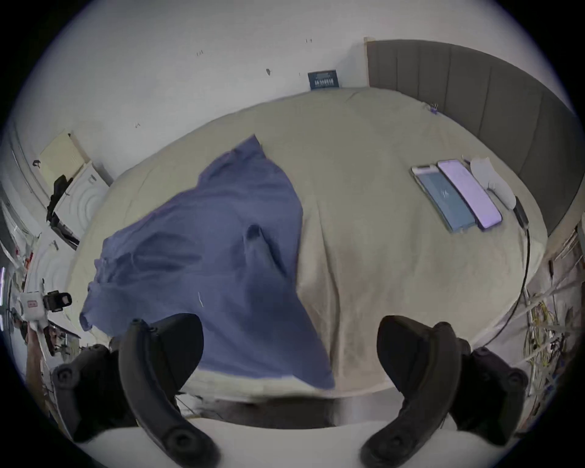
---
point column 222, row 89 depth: 28.9 inches.
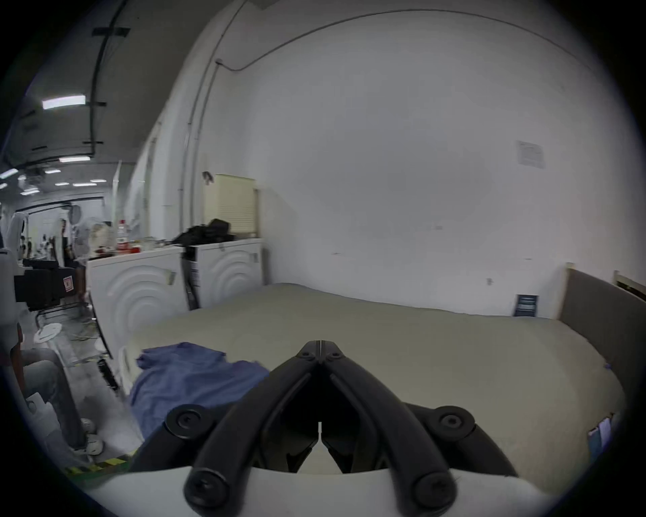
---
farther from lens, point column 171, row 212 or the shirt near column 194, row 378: Point column 171, row 212.
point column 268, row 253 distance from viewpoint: 61.8 inches.
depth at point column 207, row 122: 59.3 inches.
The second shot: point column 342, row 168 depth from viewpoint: 45.7 inches.
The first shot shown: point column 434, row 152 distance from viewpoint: 10.4 inches.
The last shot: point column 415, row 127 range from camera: 35.2 inches.
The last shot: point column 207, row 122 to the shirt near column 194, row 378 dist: 92.5 inches.
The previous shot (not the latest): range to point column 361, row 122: 14.8 inches.
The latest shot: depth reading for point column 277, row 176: 56.1 inches.
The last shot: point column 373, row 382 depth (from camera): 2.6 inches.
